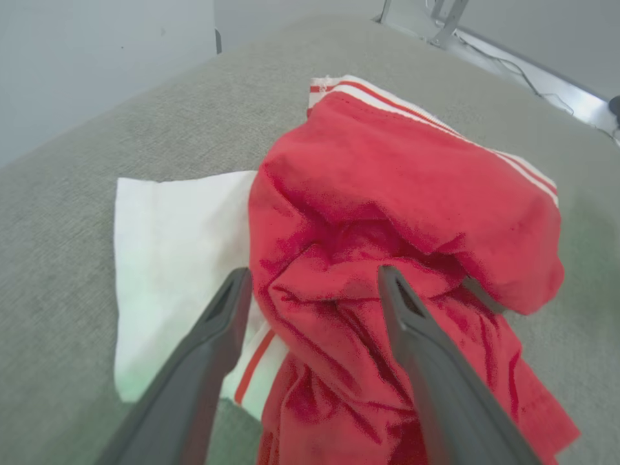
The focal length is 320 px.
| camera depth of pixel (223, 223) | 0.193 m. |
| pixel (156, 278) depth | 0.172 m. |
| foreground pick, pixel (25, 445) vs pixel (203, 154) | Pixel (25, 445). |
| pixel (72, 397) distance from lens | 0.139 m. |
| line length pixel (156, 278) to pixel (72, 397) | 0.062 m. |
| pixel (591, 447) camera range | 0.161 m. |
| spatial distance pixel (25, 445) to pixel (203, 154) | 0.188 m. |
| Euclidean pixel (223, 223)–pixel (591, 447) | 0.240 m. |
